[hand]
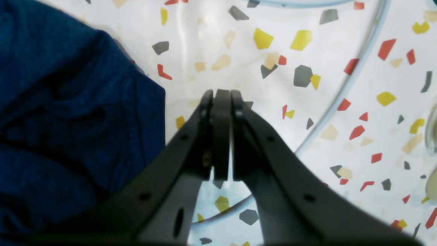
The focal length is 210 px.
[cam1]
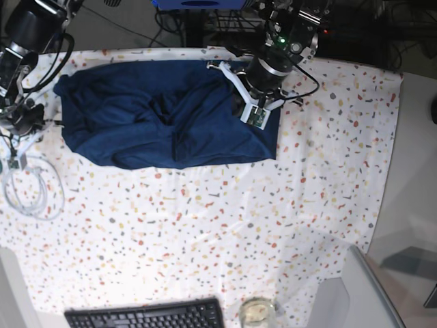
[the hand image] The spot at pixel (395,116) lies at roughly 14.4 cm from the camera.
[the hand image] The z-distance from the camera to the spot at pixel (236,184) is 15.1 cm.
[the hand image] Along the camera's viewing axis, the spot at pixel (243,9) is 12.6 cm out.
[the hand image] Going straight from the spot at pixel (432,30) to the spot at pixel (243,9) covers 12.8 cm.
